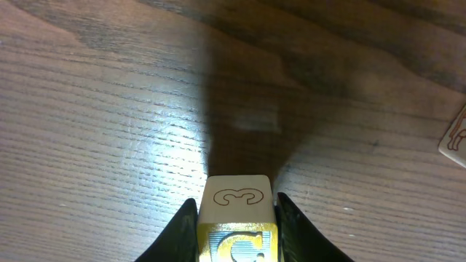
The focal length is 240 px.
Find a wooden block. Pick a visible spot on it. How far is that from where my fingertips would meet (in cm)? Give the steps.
Where the fingertips would meet: at (230, 216), depth ≈ 9.5 cm
Wooden block: at (237, 223), depth ≈ 8.3 cm
Forward = object depth - fingertip depth = 8.3 - 9.5 = -1.2 cm
Right of the fingertips ≈ 0.2 cm
Down from the fingertips ≈ -0.2 cm
Straight-line distance = √(forward² + right² + down²) = √((-1.2)² + 0.2² + (-0.2)²) = 1.2 cm
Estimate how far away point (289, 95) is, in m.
0.096
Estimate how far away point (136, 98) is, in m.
0.100
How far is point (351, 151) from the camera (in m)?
0.104
